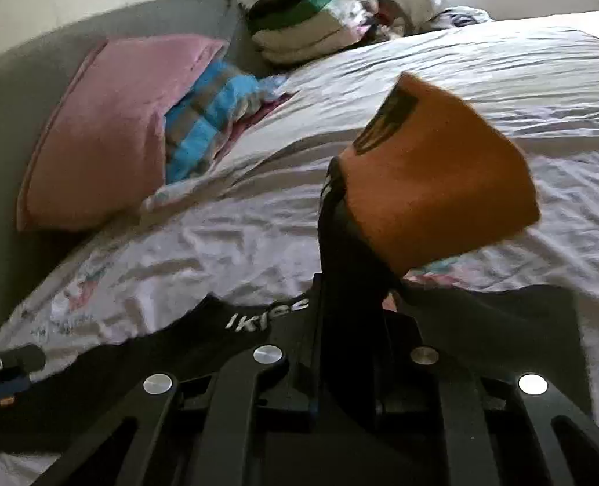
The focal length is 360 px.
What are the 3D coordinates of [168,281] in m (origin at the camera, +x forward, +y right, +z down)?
(0.491, -0.190, 0.059)

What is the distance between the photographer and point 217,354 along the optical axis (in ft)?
1.119

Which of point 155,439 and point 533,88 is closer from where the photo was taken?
point 155,439

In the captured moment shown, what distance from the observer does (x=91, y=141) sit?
25.96 inches

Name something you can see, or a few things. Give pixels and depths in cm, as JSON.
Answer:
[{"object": "striped blue cloth", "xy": [209, 113], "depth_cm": 78.9}, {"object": "pink pillow", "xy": [116, 131], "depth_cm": 65.3}]

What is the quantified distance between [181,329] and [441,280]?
0.939 feet

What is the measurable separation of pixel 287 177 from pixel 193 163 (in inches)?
10.25

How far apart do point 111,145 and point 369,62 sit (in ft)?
3.022

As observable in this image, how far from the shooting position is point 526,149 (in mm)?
382

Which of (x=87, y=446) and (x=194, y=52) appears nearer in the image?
(x=87, y=446)

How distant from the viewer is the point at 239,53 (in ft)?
4.958

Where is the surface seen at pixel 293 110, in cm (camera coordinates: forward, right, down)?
(95.0, -2.1, -36.8)

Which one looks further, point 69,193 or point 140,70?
point 140,70

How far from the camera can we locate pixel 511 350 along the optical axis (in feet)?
0.495

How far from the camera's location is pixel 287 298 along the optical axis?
379 mm

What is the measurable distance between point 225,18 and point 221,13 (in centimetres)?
3.5

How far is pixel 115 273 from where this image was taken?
1.886ft

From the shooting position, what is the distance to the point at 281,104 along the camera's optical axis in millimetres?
1060
